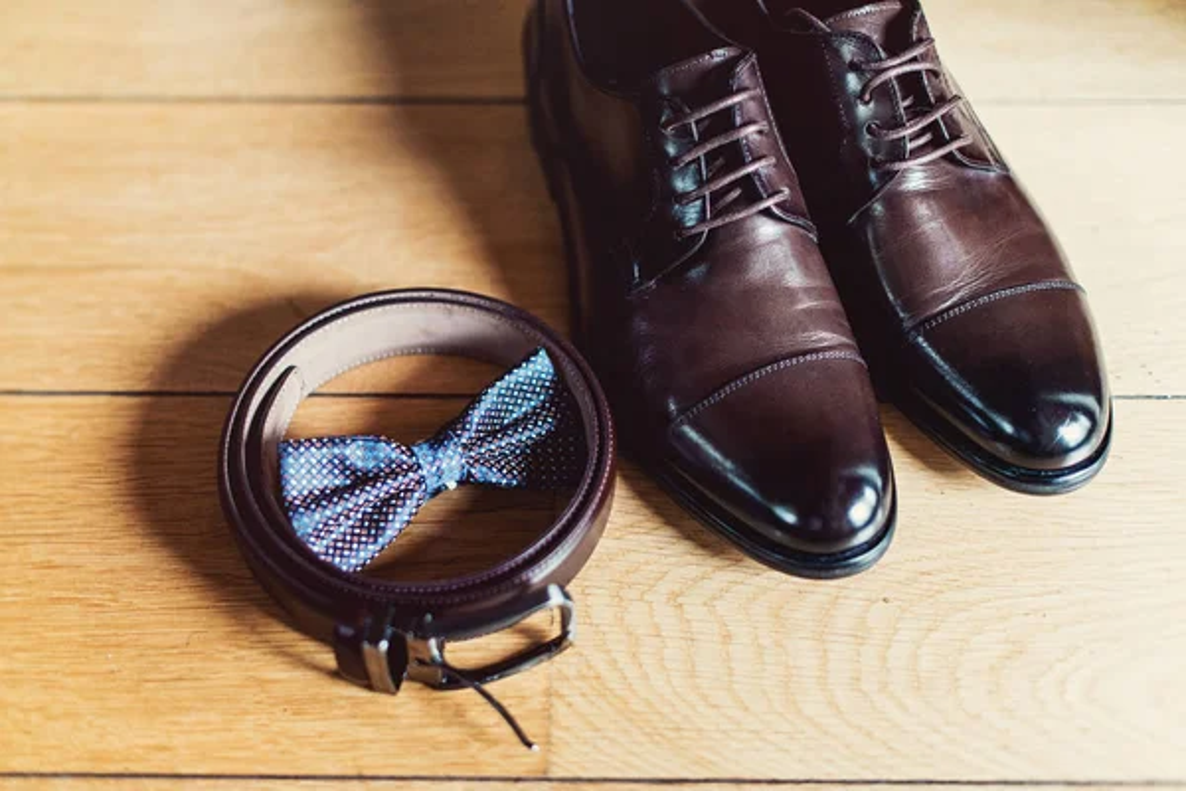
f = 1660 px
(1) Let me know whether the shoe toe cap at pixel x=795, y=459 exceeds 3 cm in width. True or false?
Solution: true
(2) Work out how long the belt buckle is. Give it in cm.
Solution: 7.6
